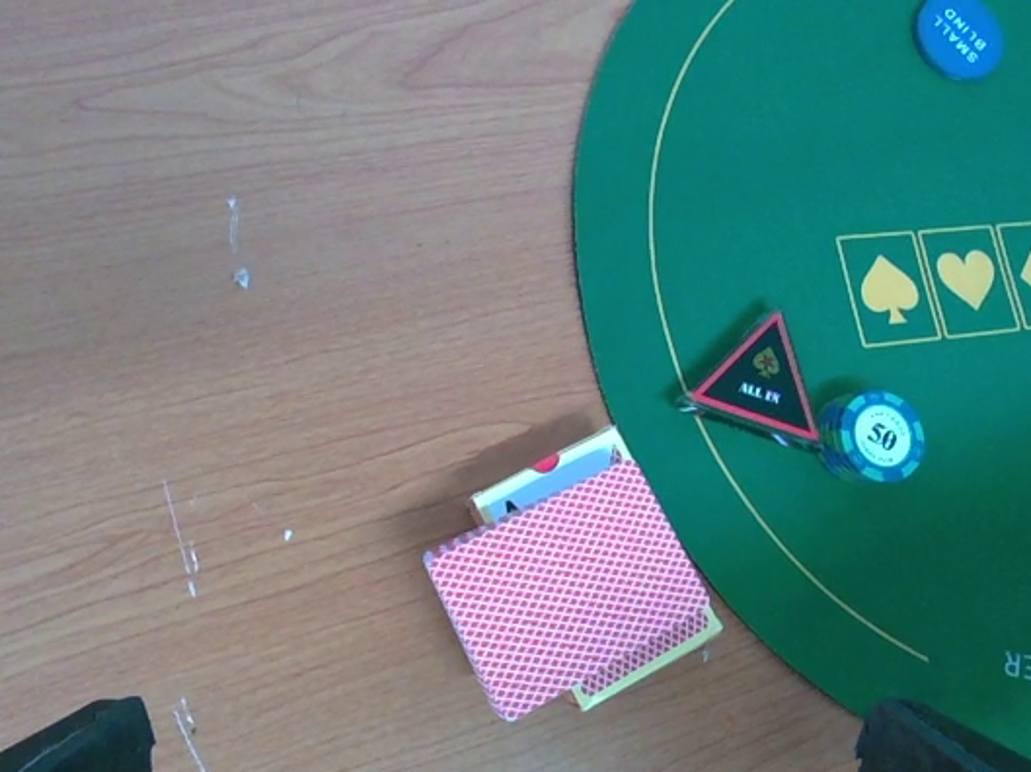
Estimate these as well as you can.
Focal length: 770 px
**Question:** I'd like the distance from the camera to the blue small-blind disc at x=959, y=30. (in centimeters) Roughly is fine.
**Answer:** 39 centimeters

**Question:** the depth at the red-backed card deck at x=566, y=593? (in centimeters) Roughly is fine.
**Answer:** 28 centimeters

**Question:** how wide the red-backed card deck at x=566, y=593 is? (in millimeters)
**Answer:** 90 millimeters

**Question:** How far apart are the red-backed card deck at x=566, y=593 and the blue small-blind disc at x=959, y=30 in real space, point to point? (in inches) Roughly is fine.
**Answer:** 14 inches

